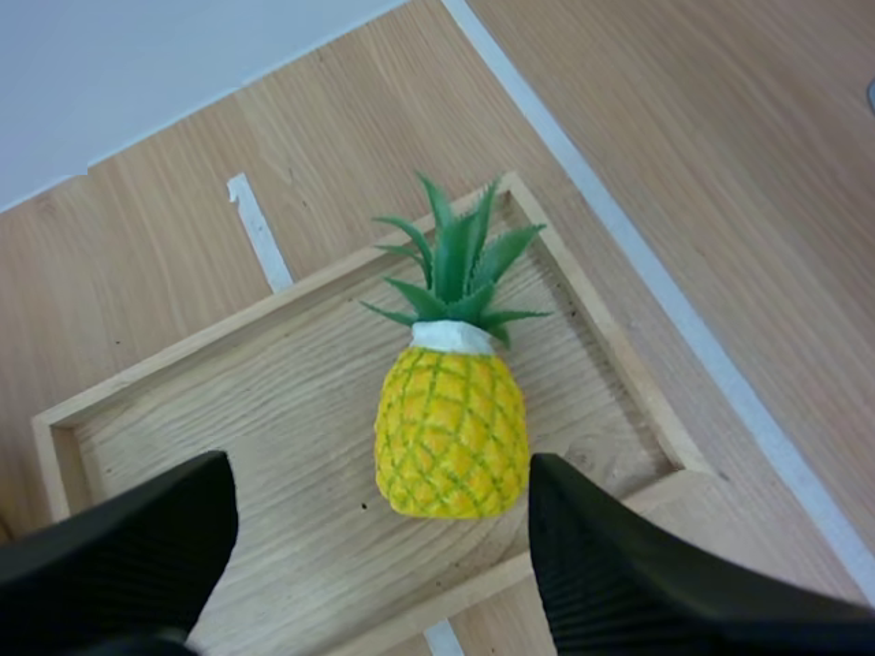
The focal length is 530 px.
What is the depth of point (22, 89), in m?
0.330
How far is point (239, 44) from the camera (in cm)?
31.1
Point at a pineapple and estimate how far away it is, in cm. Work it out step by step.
Position in the image: (451, 450)
Endpoints: (434, 516), (462, 213)
Apparent span = √((462 − 434)² + (516 − 213)²) = 304 px
Physical span ≈ 10.9 cm
Distance from the camera = focal length × physical span ÷ apparent span = 530 × 10.9 ÷ 304 = 19.0 cm
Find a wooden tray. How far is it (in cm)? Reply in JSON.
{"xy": [335, 574], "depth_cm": 22.7}
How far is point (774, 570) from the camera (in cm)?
21.2
